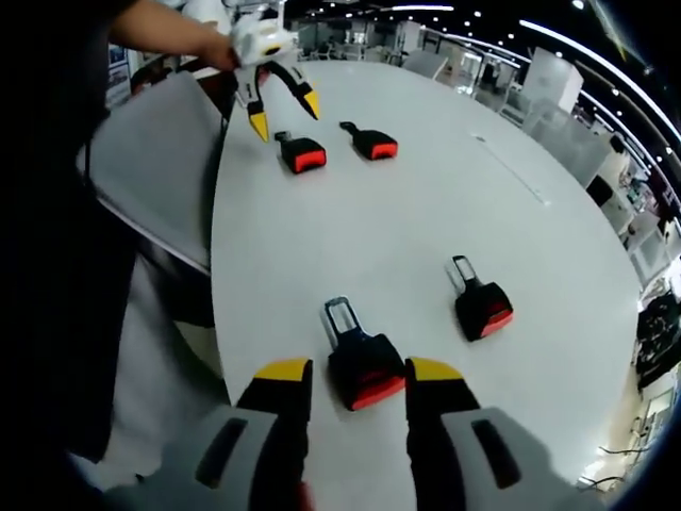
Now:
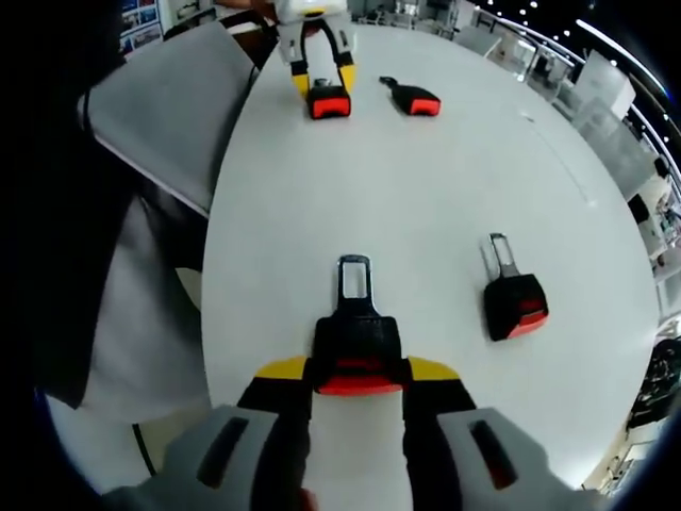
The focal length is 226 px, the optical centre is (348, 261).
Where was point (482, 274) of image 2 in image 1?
[451, 290]
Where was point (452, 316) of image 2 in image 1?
[431, 328]
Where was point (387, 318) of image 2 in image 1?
[379, 336]
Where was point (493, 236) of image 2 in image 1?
[455, 258]
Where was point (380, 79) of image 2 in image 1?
[340, 124]
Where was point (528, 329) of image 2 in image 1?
[497, 327]
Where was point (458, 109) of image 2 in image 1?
[414, 144]
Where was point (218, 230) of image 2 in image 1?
[219, 283]
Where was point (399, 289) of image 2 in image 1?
[383, 314]
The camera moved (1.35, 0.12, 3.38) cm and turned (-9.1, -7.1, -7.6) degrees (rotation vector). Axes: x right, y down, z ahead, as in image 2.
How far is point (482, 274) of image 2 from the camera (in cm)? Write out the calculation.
Same point in image 1: (451, 290)
Lens distortion: too large to triangulate
Depth ≈ 16.2 cm
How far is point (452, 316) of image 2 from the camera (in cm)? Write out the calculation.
Same point in image 1: (431, 328)
Lens distortion: too large to triangulate
Depth ≈ 14.9 cm
